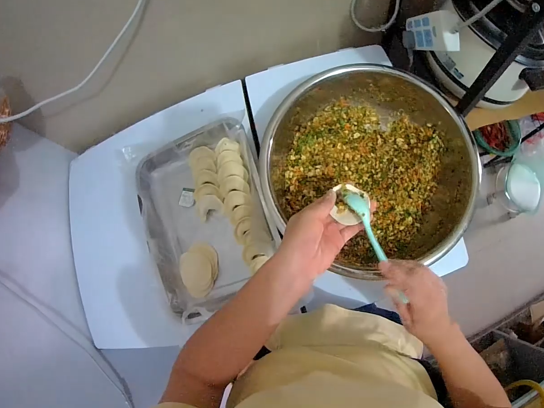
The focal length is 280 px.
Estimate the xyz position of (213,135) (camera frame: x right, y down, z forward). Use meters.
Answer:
(-0.122, -0.137, 0.544)

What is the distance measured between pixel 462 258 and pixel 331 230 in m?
0.298

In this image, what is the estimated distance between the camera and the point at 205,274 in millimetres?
514

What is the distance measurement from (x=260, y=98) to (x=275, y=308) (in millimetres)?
438

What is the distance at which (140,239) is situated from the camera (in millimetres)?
520

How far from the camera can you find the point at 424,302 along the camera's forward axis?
264mm

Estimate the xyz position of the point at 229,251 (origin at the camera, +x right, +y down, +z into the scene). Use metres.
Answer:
(-0.081, 0.089, 0.520)

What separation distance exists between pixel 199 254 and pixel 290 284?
0.906 feet

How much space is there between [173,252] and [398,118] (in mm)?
520

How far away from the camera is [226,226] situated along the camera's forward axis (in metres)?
0.531

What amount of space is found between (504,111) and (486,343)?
1026mm

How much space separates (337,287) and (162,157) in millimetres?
436

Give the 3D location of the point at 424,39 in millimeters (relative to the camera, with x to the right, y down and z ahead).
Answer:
(274, -312, 395)

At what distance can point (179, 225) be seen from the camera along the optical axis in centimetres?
55.9

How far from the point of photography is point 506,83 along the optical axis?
0.335 m

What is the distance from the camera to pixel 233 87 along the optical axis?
600 mm

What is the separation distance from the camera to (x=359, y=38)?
56.0cm

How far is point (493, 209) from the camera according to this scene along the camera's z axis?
3.771 ft
